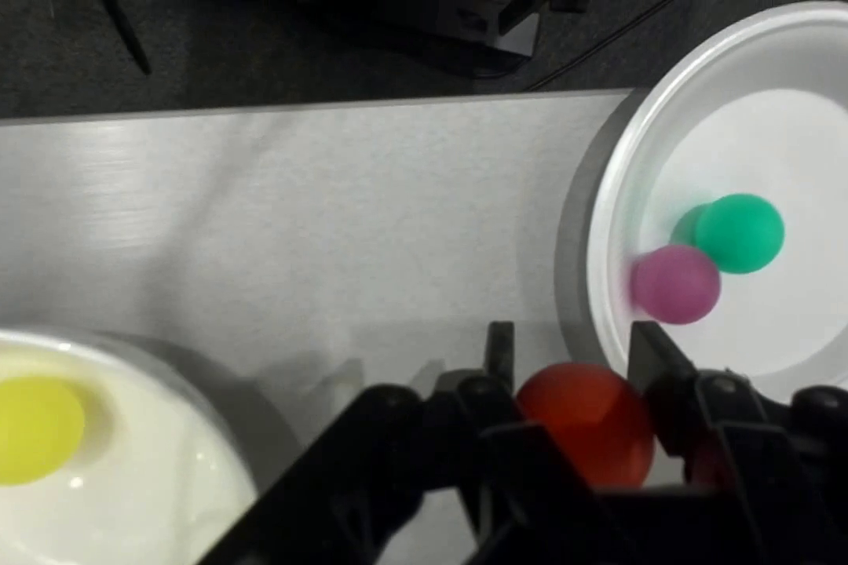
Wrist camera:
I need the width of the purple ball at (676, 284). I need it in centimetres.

Around 4.4 cm.

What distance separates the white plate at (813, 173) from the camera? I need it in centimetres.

Around 31.0 cm.

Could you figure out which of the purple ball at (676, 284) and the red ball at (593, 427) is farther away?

The purple ball.

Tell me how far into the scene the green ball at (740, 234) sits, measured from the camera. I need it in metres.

Around 0.275 m.

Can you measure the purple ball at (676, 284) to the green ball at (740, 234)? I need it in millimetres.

Around 41 mm.

